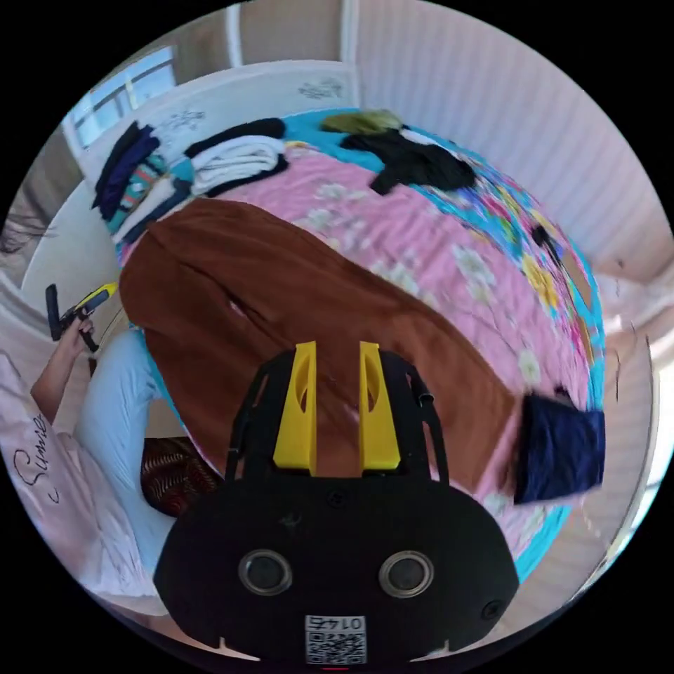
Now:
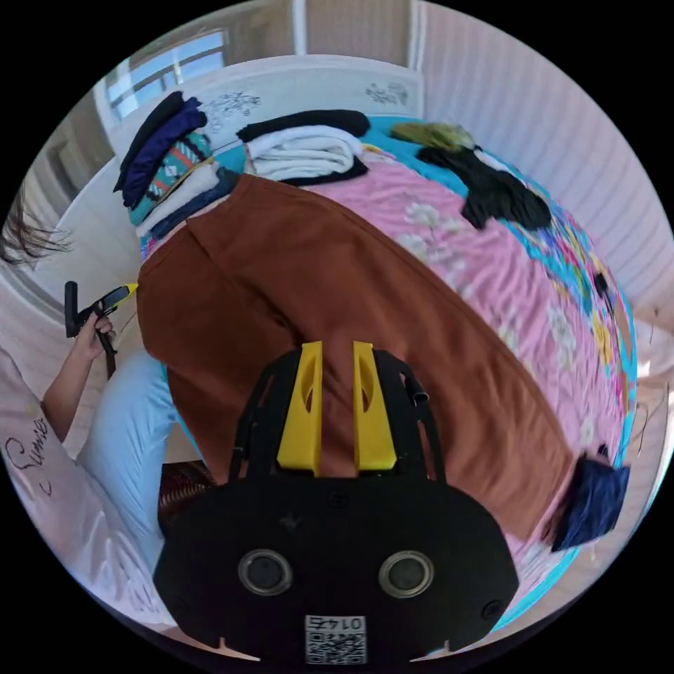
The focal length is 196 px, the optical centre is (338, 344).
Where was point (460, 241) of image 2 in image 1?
[362, 206]
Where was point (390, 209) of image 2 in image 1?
[303, 192]
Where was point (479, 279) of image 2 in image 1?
[376, 232]
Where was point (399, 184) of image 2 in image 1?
[316, 171]
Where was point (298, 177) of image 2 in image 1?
[235, 180]
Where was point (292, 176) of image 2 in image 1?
[229, 179]
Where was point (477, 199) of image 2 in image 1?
[391, 171]
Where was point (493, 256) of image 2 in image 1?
[394, 214]
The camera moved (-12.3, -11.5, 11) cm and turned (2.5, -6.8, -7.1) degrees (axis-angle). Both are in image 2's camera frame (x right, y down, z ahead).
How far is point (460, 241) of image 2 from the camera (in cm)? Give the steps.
In image 1: (362, 206)
Lens distortion: too large to triangulate
Depth by eye: about 39.0 cm
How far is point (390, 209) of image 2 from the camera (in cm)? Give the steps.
In image 1: (303, 192)
Lens distortion: too large to triangulate
Depth by eye: about 42.7 cm
